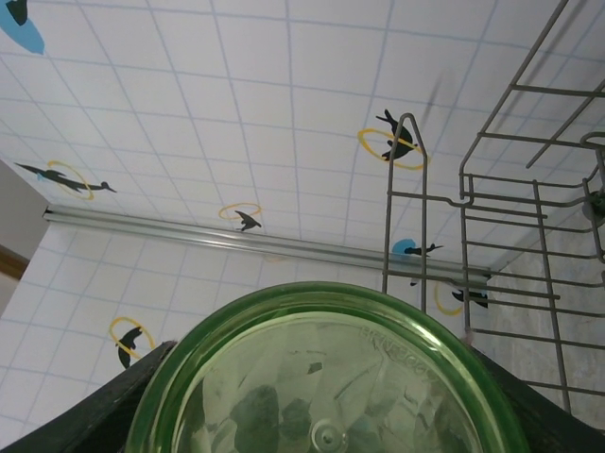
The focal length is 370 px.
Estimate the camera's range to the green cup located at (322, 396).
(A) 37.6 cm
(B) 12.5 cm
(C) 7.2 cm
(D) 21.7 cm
C
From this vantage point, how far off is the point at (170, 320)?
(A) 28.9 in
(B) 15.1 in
A
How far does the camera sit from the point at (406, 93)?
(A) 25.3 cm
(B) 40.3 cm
B
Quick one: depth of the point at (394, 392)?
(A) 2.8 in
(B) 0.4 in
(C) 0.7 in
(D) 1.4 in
A
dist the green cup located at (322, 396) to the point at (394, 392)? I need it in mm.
14 mm
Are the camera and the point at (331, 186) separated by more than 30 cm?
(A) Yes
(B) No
A
